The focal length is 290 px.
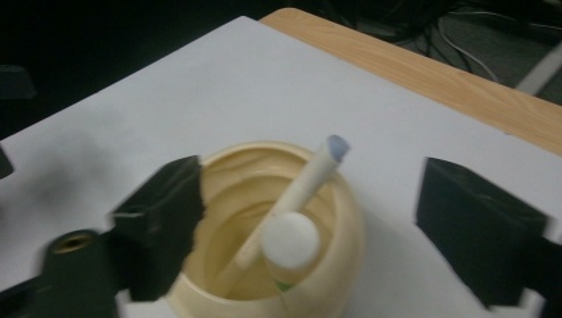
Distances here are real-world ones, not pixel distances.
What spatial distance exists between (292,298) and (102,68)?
1.832 feet

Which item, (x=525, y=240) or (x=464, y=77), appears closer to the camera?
(x=525, y=240)

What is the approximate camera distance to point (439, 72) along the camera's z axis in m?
0.363

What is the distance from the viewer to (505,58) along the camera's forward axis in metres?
1.306

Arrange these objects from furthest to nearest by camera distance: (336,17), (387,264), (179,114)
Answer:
1. (336,17)
2. (179,114)
3. (387,264)

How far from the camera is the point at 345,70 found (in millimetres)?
351

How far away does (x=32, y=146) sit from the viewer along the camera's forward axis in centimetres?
32.8

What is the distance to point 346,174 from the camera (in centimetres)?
25.8

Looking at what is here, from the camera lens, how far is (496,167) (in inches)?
9.69

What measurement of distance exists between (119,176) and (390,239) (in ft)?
0.838

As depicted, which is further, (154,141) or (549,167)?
(154,141)

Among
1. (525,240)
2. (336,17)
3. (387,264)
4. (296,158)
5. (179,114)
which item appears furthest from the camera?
(336,17)

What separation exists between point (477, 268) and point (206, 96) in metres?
0.328

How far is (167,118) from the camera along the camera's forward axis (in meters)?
0.331

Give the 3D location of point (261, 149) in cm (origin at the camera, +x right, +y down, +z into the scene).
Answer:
(-1.0, -0.5, 16.0)

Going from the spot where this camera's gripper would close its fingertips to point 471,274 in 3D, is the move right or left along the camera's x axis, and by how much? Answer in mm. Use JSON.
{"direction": "right", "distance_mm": 38}

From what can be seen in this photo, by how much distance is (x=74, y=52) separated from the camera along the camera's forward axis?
1.577ft

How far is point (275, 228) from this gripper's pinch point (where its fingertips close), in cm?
3.1

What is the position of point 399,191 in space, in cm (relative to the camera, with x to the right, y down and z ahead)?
(10.0, 2.8, 24.2)

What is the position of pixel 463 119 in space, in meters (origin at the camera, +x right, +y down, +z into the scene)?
(0.181, -0.038, 0.283)

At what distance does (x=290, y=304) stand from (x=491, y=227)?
0.245 feet

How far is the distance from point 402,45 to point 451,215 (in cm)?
158.6

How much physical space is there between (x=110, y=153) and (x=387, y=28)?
159.0 centimetres

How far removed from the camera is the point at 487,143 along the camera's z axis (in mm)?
262

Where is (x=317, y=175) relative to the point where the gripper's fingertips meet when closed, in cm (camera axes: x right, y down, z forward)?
(0.8, 0.1, 1.8)

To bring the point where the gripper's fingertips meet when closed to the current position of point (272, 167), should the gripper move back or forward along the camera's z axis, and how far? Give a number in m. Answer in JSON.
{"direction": "forward", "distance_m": 0.061}
